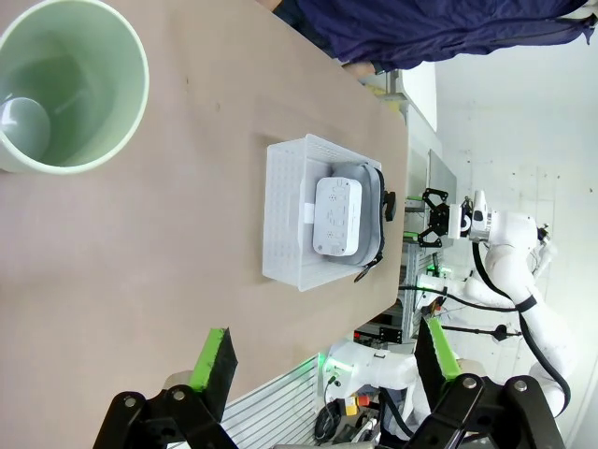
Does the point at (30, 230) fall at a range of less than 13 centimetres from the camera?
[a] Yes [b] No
b
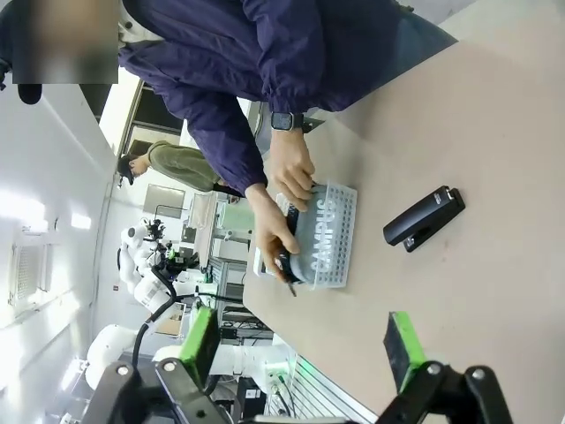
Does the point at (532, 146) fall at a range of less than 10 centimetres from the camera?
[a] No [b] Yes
a
